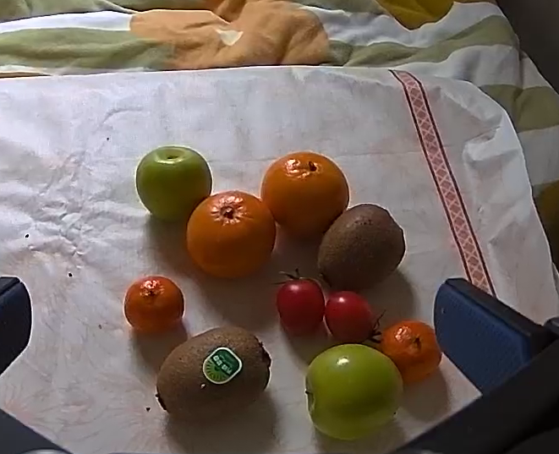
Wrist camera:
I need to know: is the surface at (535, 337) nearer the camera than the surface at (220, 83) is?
Yes
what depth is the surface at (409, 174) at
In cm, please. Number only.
49.4
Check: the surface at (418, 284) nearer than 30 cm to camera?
No
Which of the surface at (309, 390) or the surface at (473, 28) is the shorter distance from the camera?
surface at (309, 390)
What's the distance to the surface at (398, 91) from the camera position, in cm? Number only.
54.3
